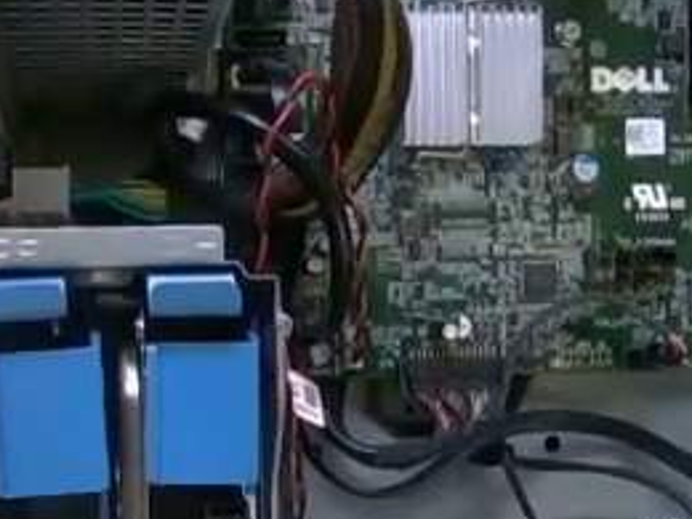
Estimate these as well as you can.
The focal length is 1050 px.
the motherboard @ (613,145) depth estimate: 0.36 metres
the spot at pixel (597,91) depth estimate: 0.36 metres
the spot at pixel (680,339) depth estimate: 0.34 metres
the spot at pixel (389,126) depth estimate: 0.28 metres
the spot at pixel (549,203) depth estimate: 0.35 metres
the spot at pixel (600,461) depth estimate: 0.36 metres
